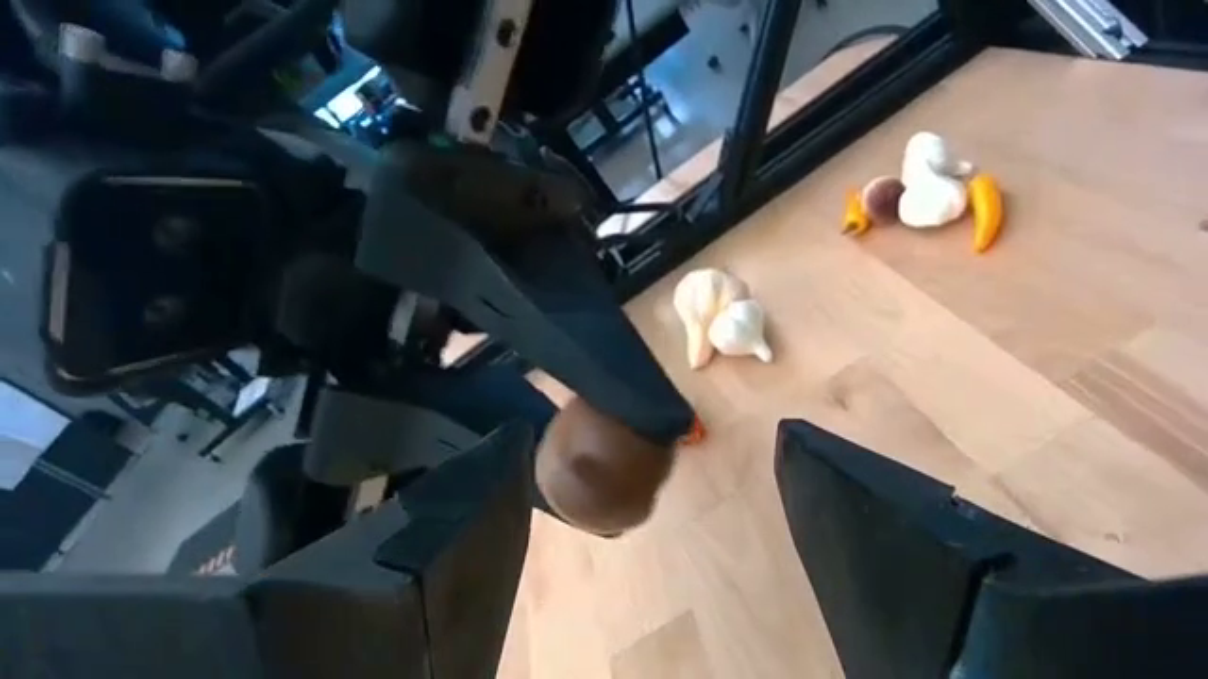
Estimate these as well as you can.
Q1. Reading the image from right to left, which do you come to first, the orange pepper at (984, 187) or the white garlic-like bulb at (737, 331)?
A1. The orange pepper.

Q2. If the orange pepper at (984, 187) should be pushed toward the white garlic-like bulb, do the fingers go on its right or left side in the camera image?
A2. Right.

